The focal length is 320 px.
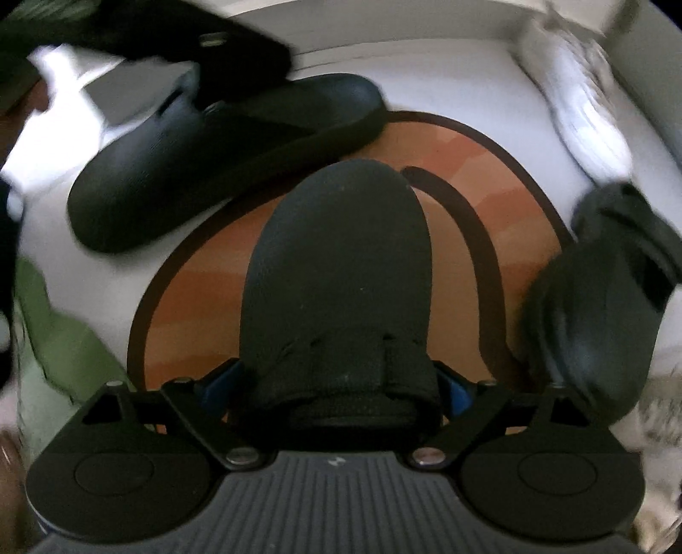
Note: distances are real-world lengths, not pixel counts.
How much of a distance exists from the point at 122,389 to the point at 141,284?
17.9 cm

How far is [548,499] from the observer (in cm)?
3.8

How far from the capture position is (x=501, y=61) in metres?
0.328

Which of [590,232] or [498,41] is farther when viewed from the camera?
[498,41]

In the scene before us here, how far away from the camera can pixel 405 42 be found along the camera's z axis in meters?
0.323

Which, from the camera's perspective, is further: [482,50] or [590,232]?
[482,50]

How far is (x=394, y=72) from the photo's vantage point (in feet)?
0.984

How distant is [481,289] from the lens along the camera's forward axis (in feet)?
0.741

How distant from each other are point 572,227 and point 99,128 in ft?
1.795

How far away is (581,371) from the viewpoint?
0.476 ft

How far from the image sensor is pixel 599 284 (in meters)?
0.157

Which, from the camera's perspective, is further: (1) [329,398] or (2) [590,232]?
(2) [590,232]

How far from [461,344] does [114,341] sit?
0.888ft

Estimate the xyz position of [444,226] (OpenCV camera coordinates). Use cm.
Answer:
(8.1, -5.0, 23.9)

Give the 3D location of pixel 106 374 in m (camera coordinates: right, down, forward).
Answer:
(-0.190, 0.068, 0.196)

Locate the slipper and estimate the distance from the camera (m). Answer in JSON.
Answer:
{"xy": [341, 272], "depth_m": 0.113}

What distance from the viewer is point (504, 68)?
323 millimetres

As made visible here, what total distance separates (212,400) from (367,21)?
0.415 meters
